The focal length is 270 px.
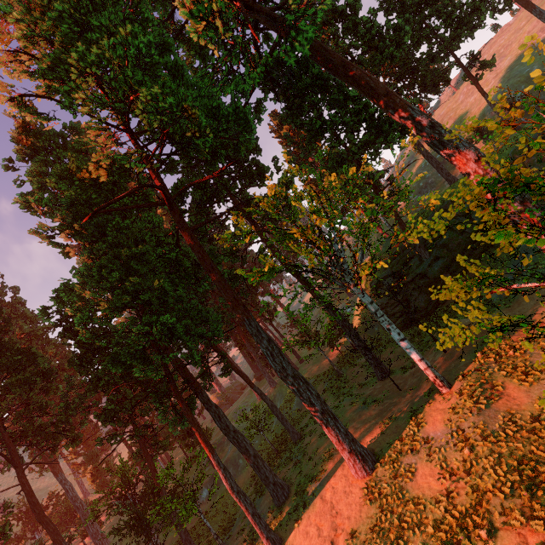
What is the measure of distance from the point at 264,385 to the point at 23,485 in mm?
34001

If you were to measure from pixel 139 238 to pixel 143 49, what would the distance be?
11.0 meters

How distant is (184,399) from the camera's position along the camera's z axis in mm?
17500

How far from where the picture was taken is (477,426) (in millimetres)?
12359

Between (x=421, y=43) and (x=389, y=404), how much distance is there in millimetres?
41096

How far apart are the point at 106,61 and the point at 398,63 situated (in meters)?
40.0

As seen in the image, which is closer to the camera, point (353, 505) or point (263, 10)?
point (353, 505)

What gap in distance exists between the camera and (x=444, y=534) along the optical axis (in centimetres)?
993

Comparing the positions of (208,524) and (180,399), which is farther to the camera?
(208,524)

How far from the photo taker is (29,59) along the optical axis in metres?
16.3

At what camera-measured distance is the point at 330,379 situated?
29.0m

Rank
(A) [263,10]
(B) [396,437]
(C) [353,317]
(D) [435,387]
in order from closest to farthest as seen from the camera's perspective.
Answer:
(B) [396,437] < (D) [435,387] < (A) [263,10] < (C) [353,317]

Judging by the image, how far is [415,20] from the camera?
32531mm

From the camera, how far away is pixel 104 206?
1379cm

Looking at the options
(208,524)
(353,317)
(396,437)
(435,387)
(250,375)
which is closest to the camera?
(396,437)

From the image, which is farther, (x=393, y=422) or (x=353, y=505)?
(x=393, y=422)

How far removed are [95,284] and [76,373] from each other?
31503 millimetres

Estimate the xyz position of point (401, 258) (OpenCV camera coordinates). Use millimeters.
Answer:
(13456, -1466, 28422)

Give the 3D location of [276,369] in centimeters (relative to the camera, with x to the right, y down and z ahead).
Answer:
(22, 562, 1585)

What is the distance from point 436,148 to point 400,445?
16.9 metres

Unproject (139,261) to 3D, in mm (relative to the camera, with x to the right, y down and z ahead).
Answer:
(-9025, -778, 18453)

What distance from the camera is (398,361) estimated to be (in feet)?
78.3

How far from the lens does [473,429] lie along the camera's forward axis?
1239cm
